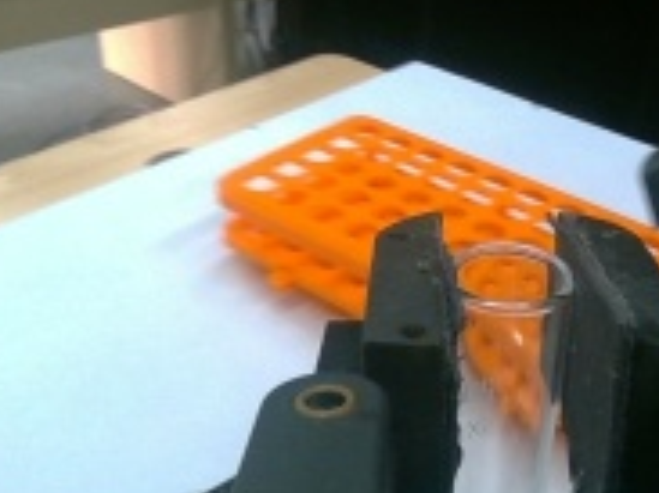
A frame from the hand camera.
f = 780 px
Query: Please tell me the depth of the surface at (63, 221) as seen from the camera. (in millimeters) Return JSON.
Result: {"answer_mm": 469}
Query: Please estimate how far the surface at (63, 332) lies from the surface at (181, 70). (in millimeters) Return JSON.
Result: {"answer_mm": 1819}
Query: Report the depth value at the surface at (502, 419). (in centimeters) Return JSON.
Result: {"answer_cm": 9.2}
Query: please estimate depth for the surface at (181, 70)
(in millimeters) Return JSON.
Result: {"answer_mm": 2119}
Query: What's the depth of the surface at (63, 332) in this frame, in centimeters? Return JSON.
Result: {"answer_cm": 38.9}
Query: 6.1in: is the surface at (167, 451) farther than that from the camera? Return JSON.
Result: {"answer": true}
